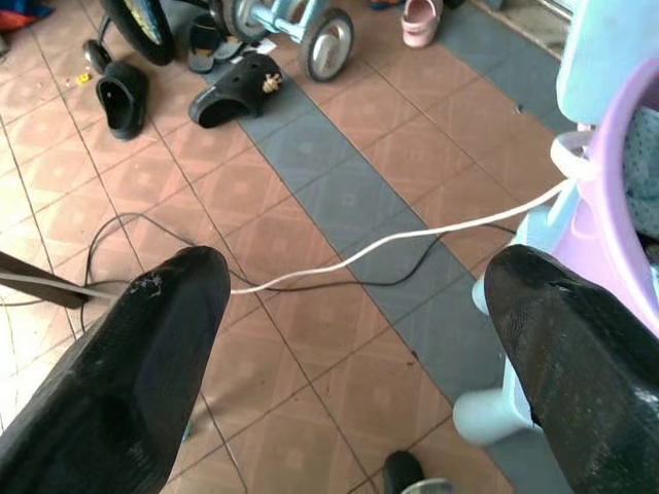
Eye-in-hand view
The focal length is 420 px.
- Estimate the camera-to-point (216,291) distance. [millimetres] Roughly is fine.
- 96 mm.
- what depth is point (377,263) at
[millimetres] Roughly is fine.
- 918 mm.
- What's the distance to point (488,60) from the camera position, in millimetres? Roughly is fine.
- 1085 mm.
